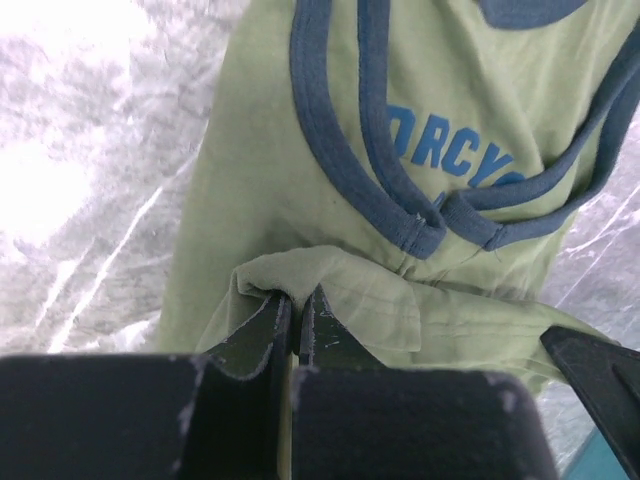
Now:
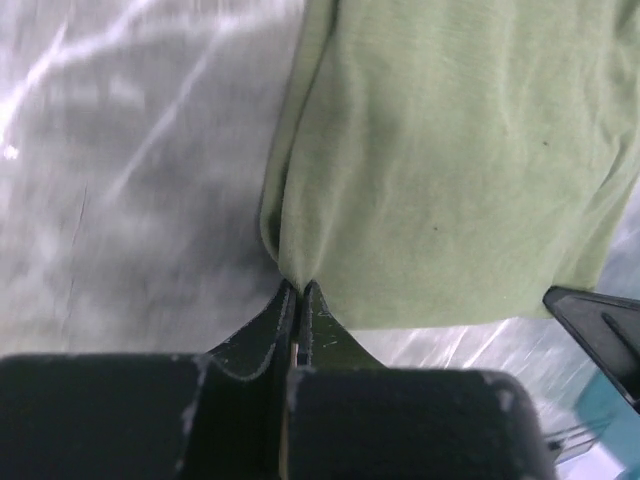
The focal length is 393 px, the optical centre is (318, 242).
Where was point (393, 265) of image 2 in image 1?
hidden
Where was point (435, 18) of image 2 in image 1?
hidden
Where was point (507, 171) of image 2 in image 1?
hidden
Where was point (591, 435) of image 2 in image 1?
out of view
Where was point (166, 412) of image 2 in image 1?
on the gripper
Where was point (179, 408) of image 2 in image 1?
on the gripper
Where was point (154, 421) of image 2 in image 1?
on the gripper
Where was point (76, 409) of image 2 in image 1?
on the gripper
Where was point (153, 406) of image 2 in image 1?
on the gripper
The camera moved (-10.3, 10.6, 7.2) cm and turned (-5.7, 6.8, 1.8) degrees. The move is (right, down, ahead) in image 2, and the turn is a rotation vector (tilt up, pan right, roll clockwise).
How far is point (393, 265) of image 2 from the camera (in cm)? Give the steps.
Match in image 1: hidden, so can't triangulate
Depth ≈ 17.8 cm
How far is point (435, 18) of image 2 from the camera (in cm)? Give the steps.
Match in image 1: hidden, so can't triangulate
Depth ≈ 13.6 cm
